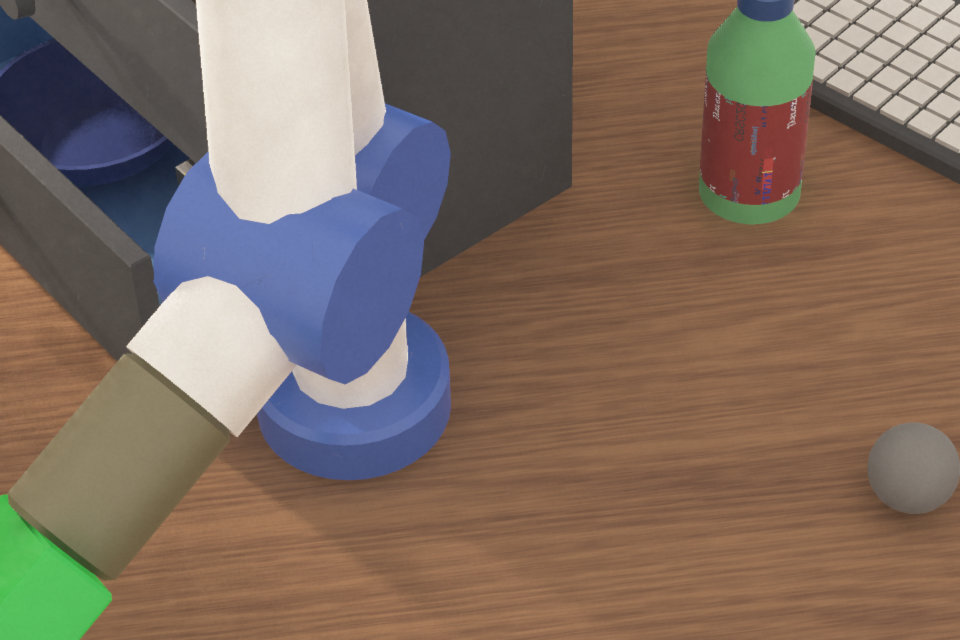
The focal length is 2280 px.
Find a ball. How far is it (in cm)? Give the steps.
Pixel: (913, 468)
Endpoints: (913, 423), (913, 513)
Span in the image = 513 - 423 = 90 px
Actual span ≈ 4.4 cm
Depth = focal length * actual span / span in the image = 2280 * 4.4 / 90 = 111.5 cm
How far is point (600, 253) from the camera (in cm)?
126.3
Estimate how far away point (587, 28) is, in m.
1.400
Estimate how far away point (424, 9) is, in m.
1.129
